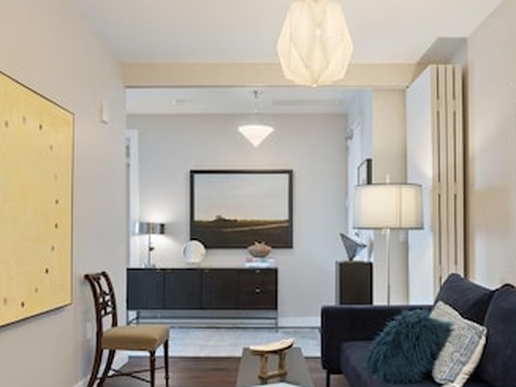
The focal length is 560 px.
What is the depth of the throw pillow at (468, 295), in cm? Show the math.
Edge pixels: (440, 287), (488, 308)
True span ≈ 28.7 cm
Span in the image = √((488 − 440)² + (308 − 287)²) = 52 px
Distance from the camera = focal length × true span / span in the image = 560 × 28.7 / 52 = 309.1 cm
